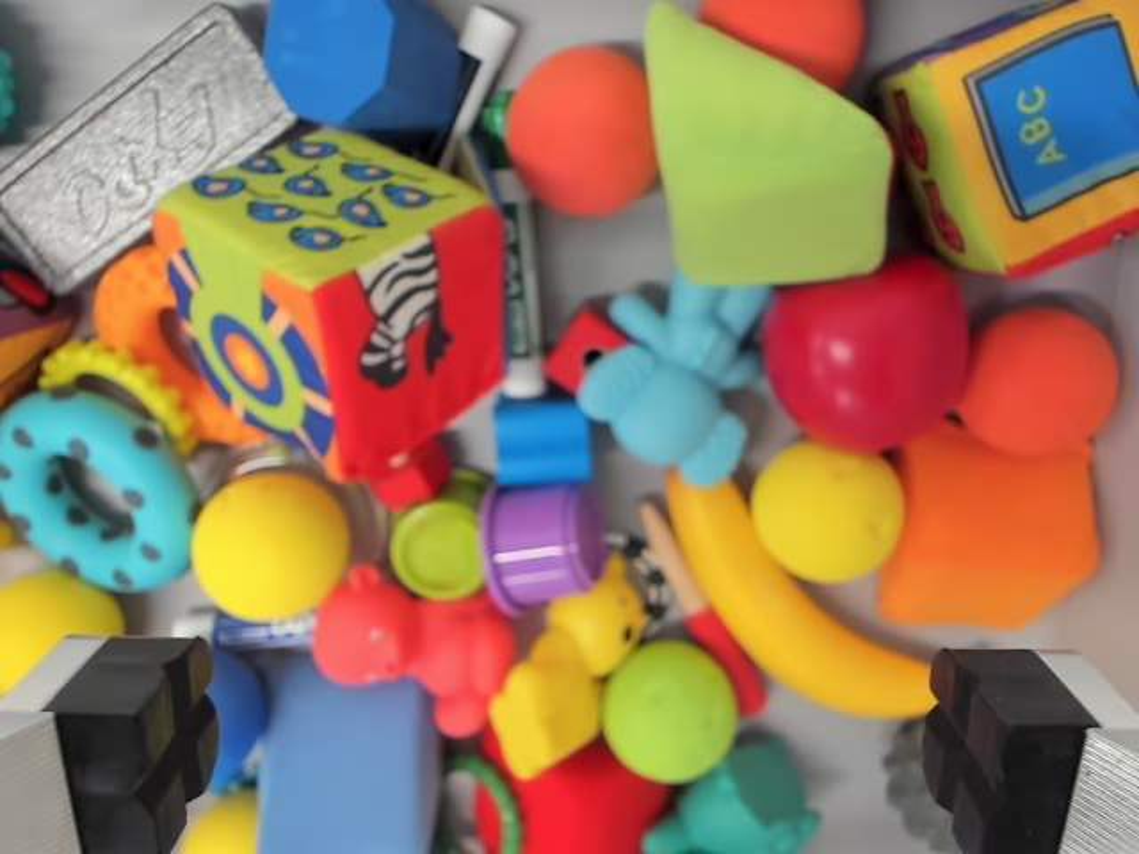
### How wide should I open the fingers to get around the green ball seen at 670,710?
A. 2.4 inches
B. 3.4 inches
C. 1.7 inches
A.

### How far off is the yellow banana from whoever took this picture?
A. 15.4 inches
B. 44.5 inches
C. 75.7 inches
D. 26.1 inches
A.

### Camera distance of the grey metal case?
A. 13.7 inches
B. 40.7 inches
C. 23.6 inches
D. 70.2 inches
A.

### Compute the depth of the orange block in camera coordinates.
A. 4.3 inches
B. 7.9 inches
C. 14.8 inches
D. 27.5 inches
C.

